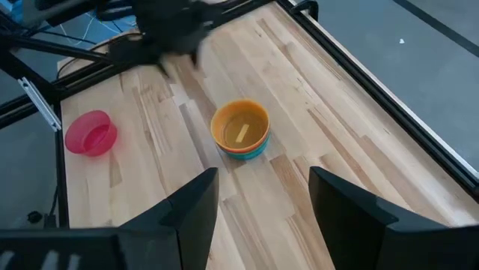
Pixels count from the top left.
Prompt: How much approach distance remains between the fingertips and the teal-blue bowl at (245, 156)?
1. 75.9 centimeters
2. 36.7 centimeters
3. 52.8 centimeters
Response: 2

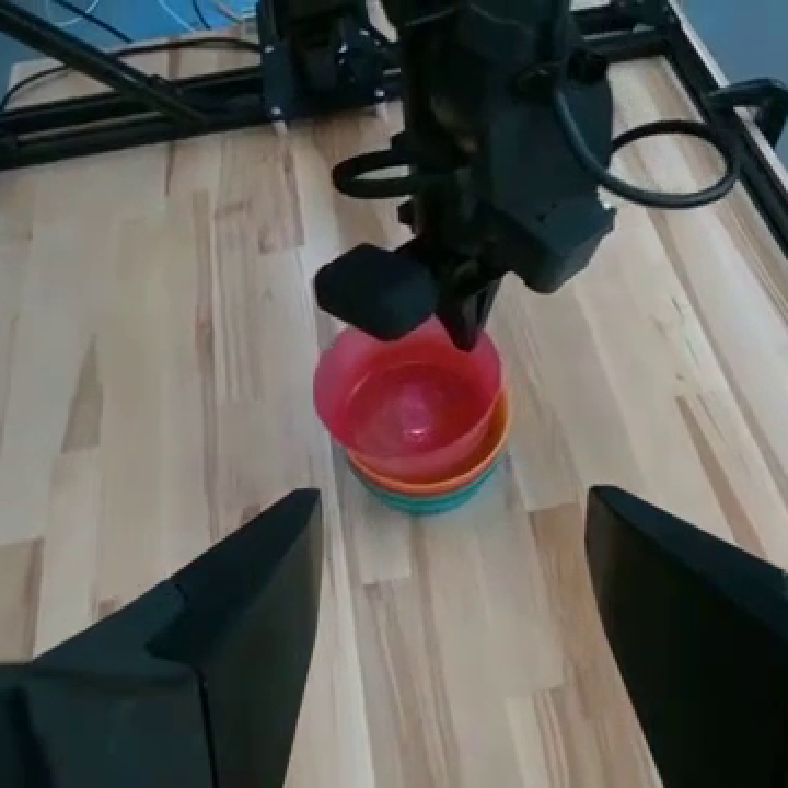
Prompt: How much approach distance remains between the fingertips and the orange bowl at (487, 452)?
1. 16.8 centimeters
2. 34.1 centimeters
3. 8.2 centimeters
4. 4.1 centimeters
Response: 2

